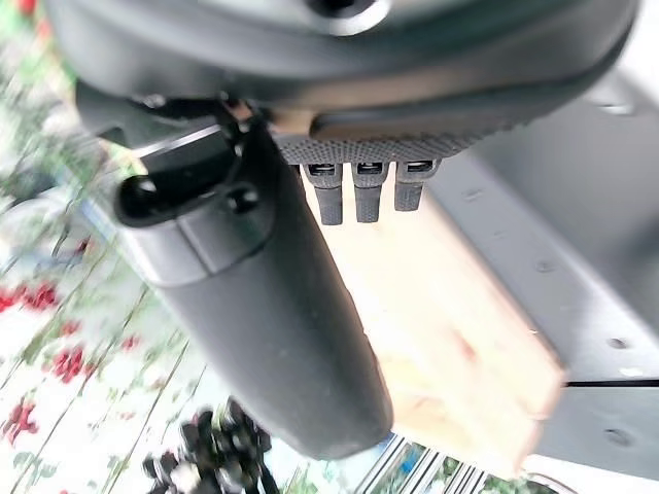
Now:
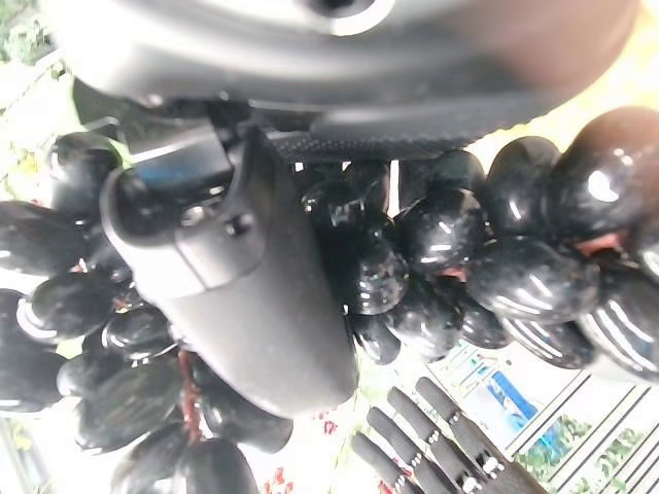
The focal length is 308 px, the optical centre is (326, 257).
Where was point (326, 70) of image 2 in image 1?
moved
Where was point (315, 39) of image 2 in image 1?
moved
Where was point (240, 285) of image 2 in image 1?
moved
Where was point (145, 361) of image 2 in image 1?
out of view
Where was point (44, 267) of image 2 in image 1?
out of view
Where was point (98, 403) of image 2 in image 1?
out of view
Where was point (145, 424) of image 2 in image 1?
out of view
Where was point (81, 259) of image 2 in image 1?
out of view
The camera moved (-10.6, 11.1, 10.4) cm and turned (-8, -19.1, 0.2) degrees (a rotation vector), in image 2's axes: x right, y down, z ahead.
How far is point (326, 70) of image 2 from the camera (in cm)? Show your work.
Same point in image 1: it moved, so can't triangulate
Estimated depth ≈ 4.0 cm
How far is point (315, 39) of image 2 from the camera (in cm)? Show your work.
Same point in image 1: it moved, so can't triangulate
Estimated depth ≈ 3.7 cm
